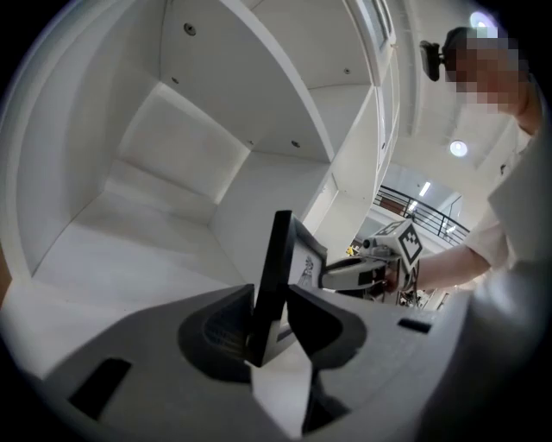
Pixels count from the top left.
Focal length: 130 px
Of pixel [205, 267] and pixel [175, 141], which has the smaller depth?
[1] pixel [175, 141] [2] pixel [205, 267]
=> [2] pixel [205, 267]
Relative to the camera, is pixel [163, 175] farther off than pixel [360, 293]?
[1] Yes [2] No
=> [1] Yes
From the camera, how far is pixel [277, 113]?
[1] 13 centimetres [2] 8 centimetres
=> [1] 13 centimetres
How far off is pixel [233, 187] from whoever took this picture?
[1] 30 centimetres [2] 58 centimetres [3] 113 centimetres
=> [1] 30 centimetres
What's the length of the vector from pixel [205, 267] to pixel [163, 175]?
[1] 109 centimetres [2] 23 centimetres [3] 65 centimetres [4] 38 centimetres
=> [2] 23 centimetres
Need depth of pixel [395, 230] from the camera.
[1] 32 centimetres [2] 17 centimetres
=> [2] 17 centimetres
how far apart pixel [233, 187] and pixel [277, 113]
[1] 15 centimetres [2] 21 centimetres
=> [2] 21 centimetres
distance from pixel [395, 230] to pixel [175, 141]?
[1] 6 centimetres [2] 24 centimetres [3] 12 centimetres [4] 45 centimetres
=> [4] 45 centimetres
